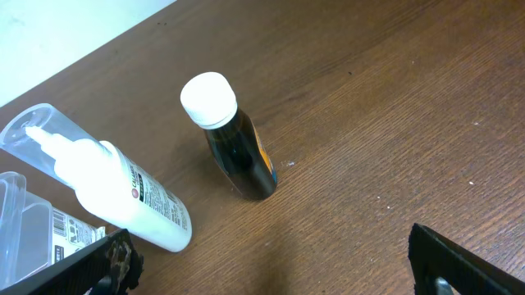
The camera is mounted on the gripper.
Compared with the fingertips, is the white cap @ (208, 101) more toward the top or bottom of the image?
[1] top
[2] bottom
[1]

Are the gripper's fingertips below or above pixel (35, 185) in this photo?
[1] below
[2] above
[1]

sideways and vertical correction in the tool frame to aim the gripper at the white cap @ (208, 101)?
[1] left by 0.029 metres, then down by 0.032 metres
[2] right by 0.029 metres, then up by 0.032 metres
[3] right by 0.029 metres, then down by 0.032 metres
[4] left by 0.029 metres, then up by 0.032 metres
[4]

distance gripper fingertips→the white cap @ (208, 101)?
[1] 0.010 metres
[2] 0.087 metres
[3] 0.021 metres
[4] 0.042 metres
[2]

